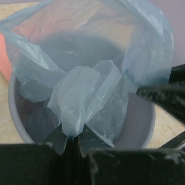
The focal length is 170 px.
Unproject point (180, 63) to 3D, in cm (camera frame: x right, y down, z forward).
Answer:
(39.8, -13.1, 80.5)

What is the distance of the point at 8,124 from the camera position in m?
0.440

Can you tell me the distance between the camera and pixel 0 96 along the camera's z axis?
45.9 centimetres

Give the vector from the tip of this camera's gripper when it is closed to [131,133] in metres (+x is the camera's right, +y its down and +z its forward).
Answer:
(0.088, 0.055, 0.165)

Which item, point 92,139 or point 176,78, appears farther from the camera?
point 176,78

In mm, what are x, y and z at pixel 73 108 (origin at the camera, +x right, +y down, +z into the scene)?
(-12, 10, 100)

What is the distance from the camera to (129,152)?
3.6 centimetres

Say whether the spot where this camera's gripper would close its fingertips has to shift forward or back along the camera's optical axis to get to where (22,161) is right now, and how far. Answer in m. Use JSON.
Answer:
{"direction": "back", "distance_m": 0.117}

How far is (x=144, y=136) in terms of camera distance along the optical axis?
0.923 feet

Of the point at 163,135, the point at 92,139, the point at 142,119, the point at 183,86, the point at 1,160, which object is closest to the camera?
the point at 1,160

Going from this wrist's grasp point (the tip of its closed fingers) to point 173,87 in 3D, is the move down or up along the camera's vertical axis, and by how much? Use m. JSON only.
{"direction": "up", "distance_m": 0.024}

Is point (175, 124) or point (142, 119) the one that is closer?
point (142, 119)

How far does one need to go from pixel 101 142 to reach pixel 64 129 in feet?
0.083

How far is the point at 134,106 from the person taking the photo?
1.102 feet

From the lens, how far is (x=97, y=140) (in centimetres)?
8.7

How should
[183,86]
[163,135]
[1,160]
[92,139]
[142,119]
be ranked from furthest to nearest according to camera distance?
[163,135]
[142,119]
[183,86]
[92,139]
[1,160]

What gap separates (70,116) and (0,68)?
466 mm

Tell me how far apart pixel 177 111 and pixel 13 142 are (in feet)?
1.344

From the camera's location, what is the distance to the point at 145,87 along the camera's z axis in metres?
0.175

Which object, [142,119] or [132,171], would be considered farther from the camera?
[142,119]

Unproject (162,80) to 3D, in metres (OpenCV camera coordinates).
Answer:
(0.071, -0.012, 0.179)

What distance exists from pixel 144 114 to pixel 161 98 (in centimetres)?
14.8

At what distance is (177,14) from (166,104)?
0.739 meters

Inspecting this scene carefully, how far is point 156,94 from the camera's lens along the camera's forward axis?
16.6cm

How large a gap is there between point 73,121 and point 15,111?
0.454ft

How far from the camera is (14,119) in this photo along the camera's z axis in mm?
202

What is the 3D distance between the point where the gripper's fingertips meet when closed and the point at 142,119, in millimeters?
194
